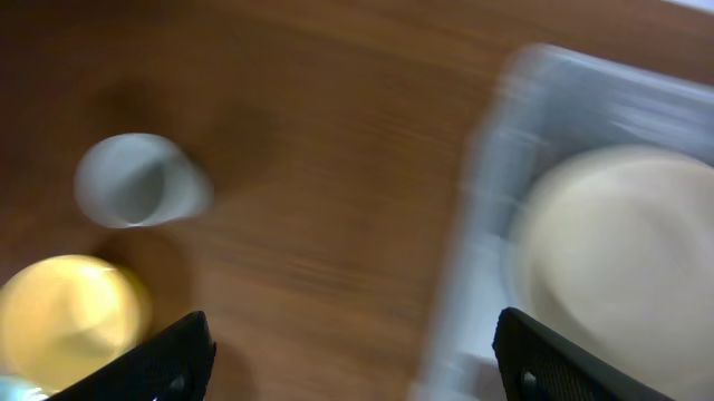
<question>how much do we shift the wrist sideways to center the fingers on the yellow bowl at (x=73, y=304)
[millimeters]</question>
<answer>Left by 292 millimeters.</answer>
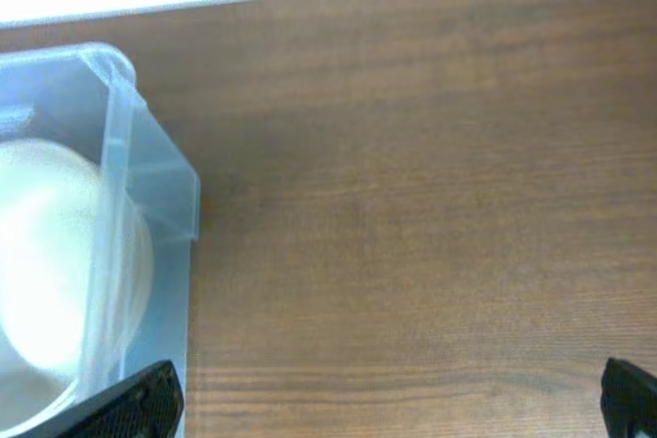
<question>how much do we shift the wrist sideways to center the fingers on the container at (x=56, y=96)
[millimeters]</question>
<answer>Left by 239 millimeters.</answer>
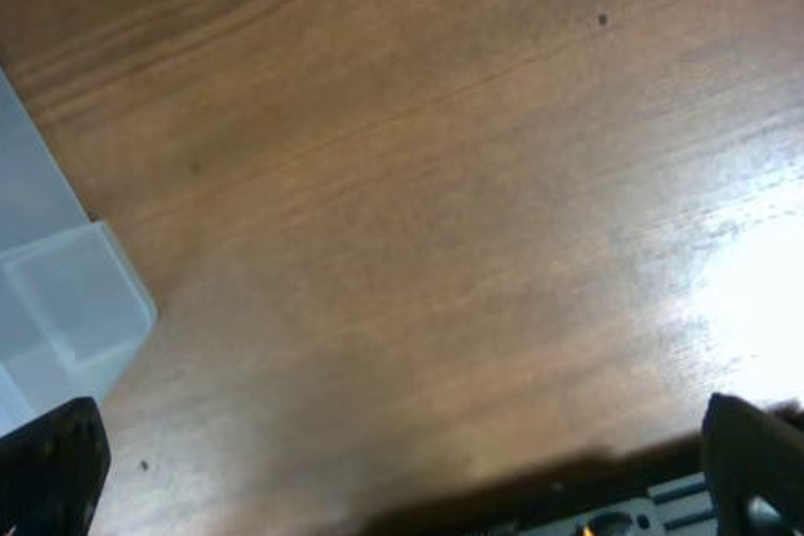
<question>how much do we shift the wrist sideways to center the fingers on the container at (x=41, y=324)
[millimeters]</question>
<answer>Left by 200 millimeters.</answer>
